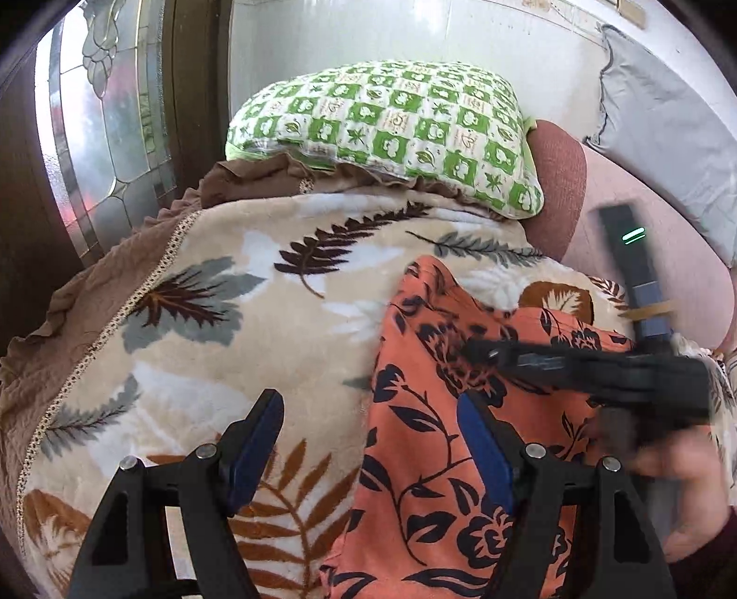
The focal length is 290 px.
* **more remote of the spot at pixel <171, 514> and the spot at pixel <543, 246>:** The spot at pixel <543, 246>
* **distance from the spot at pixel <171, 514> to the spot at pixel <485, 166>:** 46 cm
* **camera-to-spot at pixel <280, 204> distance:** 30 cm
